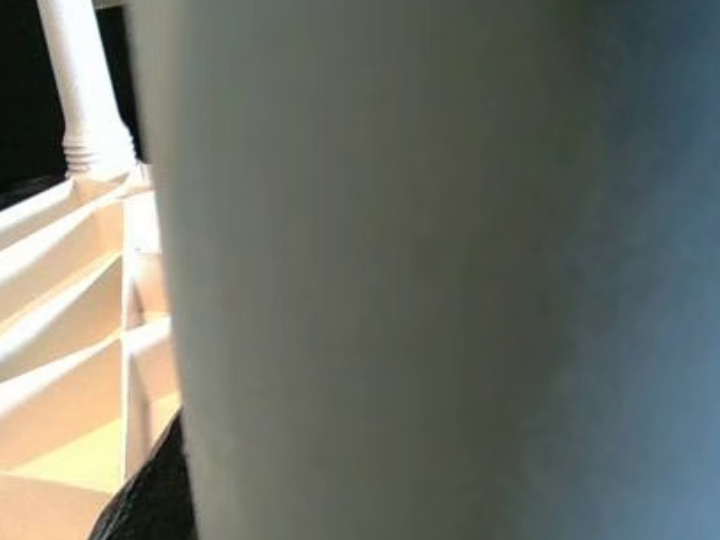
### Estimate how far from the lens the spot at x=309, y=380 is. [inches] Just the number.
2.2

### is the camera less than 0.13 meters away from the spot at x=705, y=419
Yes.

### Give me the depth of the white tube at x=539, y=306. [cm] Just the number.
5.0

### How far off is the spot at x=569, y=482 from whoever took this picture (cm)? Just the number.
5.4

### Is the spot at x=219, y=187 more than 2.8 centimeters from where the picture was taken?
Yes.

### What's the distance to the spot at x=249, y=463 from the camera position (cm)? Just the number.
6.0

